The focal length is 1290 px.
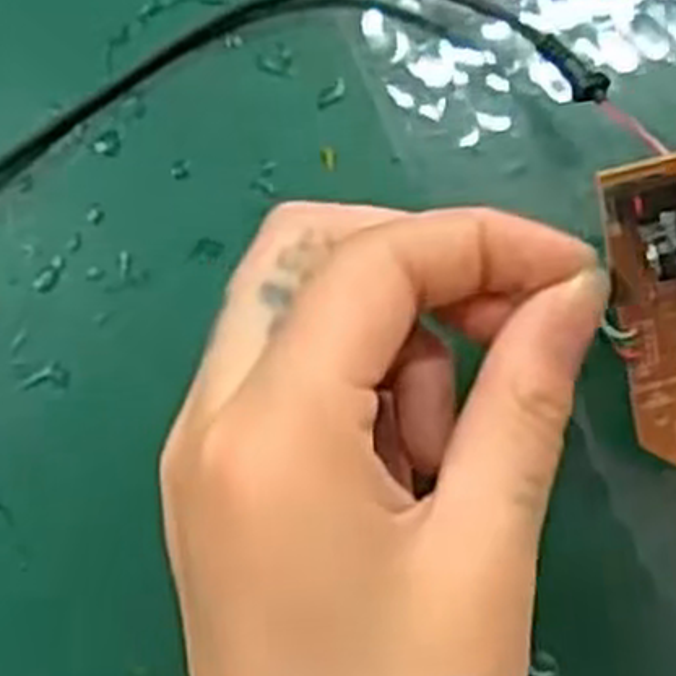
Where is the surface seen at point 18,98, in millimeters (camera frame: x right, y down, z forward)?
(-69, -52, 294)

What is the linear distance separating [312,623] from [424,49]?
0.466 feet

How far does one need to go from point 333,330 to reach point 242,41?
105 mm

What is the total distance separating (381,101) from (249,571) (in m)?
0.125

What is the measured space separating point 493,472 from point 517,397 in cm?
1.4

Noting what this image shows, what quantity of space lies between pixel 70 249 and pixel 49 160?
20 millimetres

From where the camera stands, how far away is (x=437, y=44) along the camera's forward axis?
0.958 feet

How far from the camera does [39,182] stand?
29.2 cm

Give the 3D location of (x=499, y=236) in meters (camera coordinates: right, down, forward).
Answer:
(0.029, -0.018, 0.232)

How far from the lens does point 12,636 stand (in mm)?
284

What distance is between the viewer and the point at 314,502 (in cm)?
20.8

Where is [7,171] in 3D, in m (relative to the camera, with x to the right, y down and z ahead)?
(-0.071, -0.036, 0.293)

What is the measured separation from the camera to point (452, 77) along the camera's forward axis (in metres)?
0.291

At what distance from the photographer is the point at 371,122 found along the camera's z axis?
0.290 meters

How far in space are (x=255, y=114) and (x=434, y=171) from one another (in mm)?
41

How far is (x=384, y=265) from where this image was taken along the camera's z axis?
22.1 centimetres

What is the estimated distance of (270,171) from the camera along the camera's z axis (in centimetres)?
29.0

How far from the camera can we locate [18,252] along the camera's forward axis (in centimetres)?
29.1
